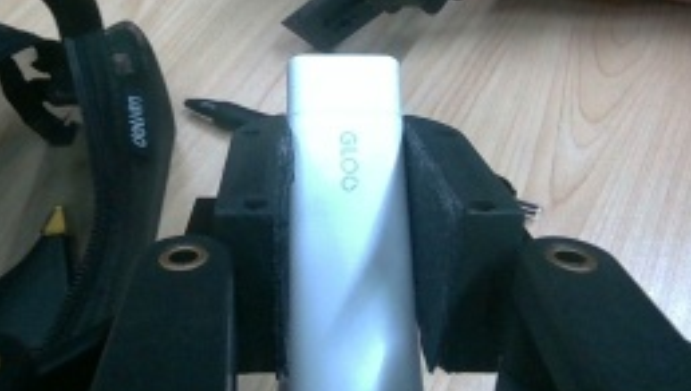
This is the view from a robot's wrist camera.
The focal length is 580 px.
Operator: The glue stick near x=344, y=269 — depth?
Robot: 94 mm.
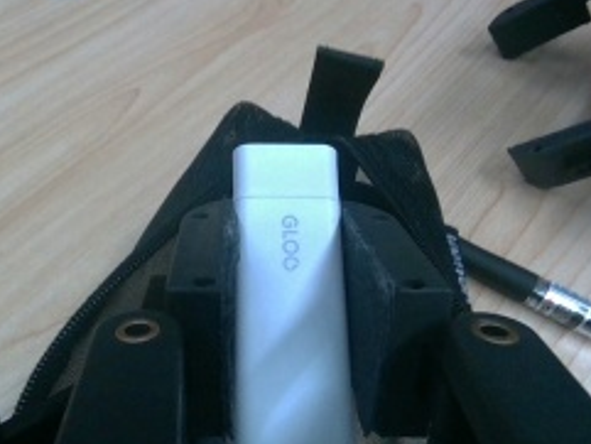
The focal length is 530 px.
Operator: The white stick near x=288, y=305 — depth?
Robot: 97 mm.
